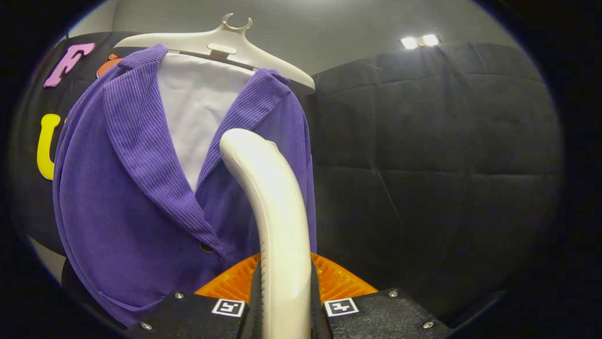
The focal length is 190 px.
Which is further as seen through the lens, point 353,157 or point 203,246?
point 353,157

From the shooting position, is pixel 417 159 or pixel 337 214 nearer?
pixel 417 159

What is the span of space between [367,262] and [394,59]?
90.9 cm

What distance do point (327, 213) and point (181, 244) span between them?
2.003ft

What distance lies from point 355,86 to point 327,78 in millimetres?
211

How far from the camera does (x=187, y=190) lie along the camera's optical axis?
159mm

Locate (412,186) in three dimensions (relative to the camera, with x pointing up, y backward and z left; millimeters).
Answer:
(-56, -495, -334)

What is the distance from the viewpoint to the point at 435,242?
406 millimetres

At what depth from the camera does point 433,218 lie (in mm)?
430

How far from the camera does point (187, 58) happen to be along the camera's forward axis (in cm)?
17.3

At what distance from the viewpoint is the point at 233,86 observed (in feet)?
0.70

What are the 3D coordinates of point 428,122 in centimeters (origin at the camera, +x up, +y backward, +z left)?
(16.7, -48.1, -40.5)

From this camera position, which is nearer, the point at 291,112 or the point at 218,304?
the point at 218,304

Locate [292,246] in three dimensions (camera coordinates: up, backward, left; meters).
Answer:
(-0.054, -0.106, 0.004)

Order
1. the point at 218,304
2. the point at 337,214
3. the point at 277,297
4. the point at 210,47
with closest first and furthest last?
the point at 218,304 < the point at 277,297 < the point at 210,47 < the point at 337,214

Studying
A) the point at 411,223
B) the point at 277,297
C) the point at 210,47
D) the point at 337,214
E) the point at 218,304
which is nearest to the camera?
the point at 218,304

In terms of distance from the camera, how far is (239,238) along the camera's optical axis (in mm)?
193

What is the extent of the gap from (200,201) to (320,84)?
0.92 meters

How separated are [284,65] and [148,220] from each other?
337 millimetres

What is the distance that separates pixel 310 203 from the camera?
0.28 meters

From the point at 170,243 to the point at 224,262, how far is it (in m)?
0.06

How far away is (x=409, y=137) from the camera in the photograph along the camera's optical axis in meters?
0.53

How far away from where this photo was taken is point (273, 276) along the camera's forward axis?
0.09m
